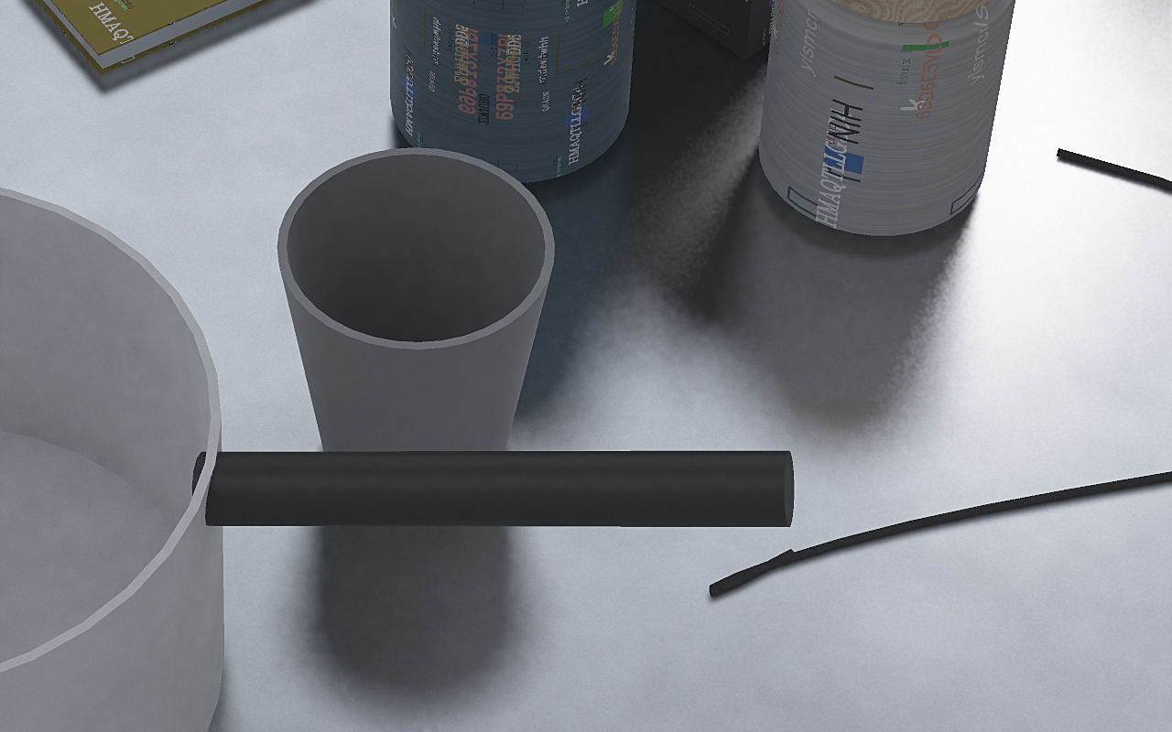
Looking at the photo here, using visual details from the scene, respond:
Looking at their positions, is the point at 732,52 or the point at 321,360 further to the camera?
the point at 732,52

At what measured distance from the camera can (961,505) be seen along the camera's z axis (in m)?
1.180

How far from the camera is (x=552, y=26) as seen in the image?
1.208 m

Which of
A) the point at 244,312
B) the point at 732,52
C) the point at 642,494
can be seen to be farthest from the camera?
the point at 732,52

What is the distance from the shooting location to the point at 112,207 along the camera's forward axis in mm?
1254

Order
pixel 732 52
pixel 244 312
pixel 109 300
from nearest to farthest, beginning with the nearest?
pixel 109 300 → pixel 244 312 → pixel 732 52

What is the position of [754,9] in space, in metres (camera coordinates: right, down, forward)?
(0.062, -0.130, 1.300)

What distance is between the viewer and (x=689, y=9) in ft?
4.345

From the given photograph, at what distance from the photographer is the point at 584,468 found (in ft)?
3.308

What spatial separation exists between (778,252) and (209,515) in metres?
0.297

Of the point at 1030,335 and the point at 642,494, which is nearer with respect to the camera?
the point at 642,494

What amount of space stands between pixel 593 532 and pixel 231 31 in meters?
0.269

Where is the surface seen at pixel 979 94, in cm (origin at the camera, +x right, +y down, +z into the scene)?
(13.4, -9.3, 121.8)

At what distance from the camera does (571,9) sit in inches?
47.47

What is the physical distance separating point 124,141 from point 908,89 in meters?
0.285

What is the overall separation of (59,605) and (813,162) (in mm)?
305

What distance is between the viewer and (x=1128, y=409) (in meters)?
1.211

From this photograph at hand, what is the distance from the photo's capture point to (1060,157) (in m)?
1.291

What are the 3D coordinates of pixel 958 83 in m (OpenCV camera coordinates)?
(0.126, -0.095, 1.204)

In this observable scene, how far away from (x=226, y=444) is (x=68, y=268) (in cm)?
10.3

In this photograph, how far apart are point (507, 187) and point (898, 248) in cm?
18.0

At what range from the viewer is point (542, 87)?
1.229m

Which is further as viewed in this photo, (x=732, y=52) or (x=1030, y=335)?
(x=732, y=52)
